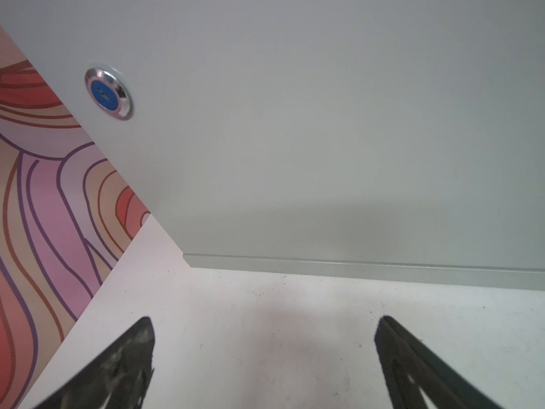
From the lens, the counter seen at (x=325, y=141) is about 0.122 metres away.
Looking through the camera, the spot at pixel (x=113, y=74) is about 0.120 metres away.
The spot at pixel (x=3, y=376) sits 0.236 metres from the camera.
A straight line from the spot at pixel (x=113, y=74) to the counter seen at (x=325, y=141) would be 0.120 metres long.
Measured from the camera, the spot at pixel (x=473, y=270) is 0.165 metres away.
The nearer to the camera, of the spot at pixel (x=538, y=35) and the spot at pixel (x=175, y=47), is the spot at pixel (x=538, y=35).
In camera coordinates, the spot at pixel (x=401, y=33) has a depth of 0.086 metres.
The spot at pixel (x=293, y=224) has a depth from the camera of 0.174 metres.
